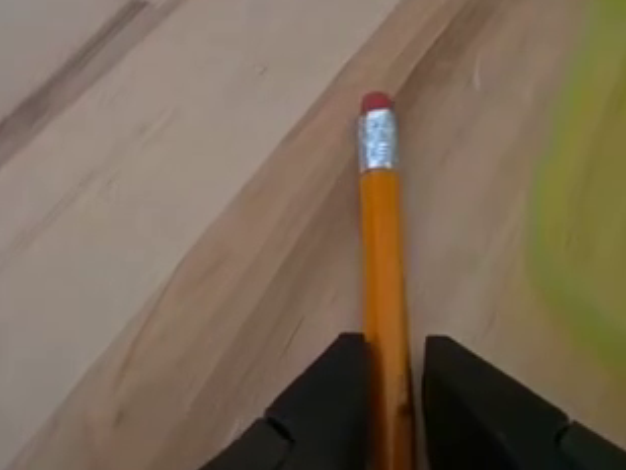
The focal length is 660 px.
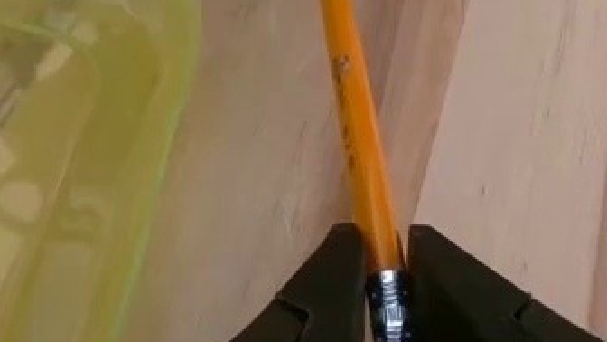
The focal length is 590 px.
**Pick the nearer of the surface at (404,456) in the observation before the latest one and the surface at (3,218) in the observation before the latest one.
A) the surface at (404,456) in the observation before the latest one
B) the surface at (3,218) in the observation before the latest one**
A

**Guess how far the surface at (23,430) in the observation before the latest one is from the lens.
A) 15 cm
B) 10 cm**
B

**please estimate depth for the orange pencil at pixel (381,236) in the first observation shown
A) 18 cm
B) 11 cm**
B

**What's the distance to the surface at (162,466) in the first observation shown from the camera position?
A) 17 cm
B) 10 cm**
B

